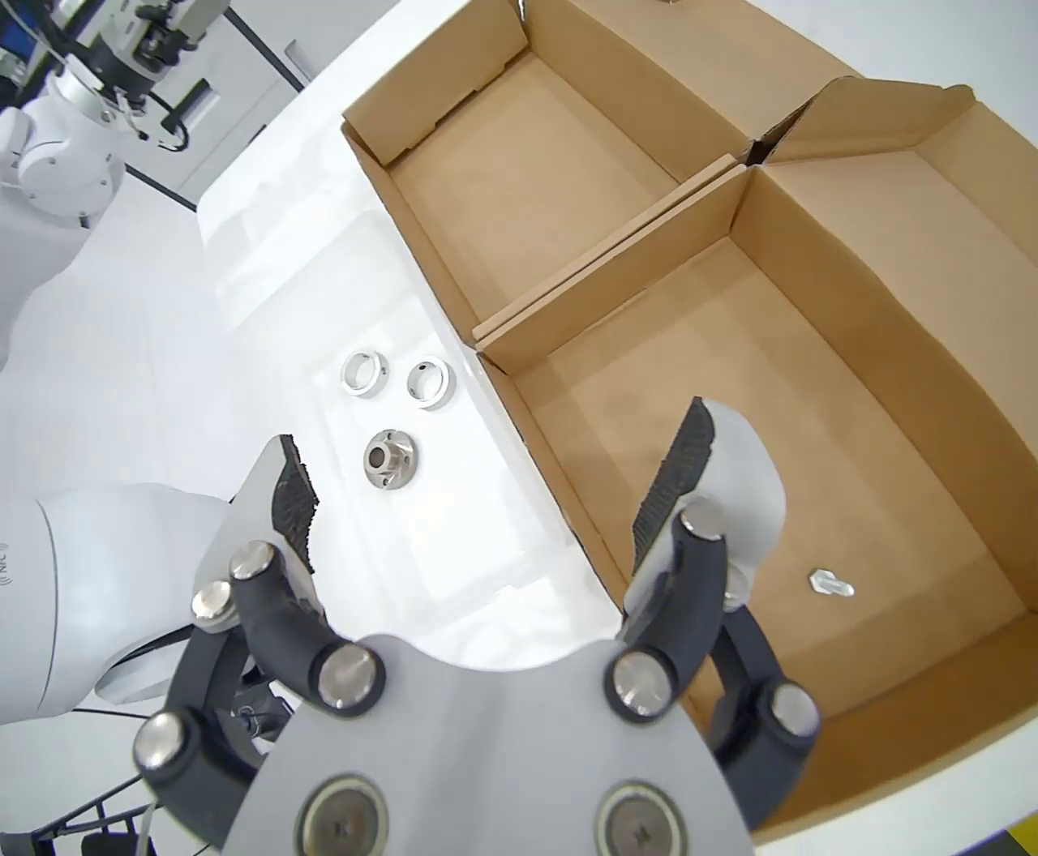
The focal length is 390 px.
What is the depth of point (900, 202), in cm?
23.2
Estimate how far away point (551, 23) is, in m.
0.349
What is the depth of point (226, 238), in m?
0.550
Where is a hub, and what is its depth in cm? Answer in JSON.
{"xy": [390, 459], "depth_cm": 34.0}
